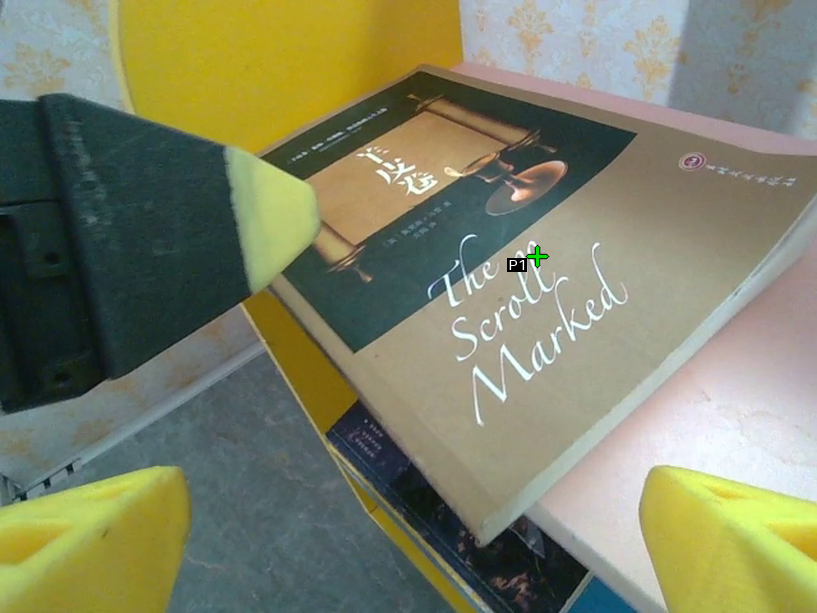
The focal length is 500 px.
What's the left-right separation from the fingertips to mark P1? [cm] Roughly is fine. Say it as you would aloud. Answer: Four centimetres right
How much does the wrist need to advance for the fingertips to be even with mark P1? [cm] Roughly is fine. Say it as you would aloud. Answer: Eight centimetres
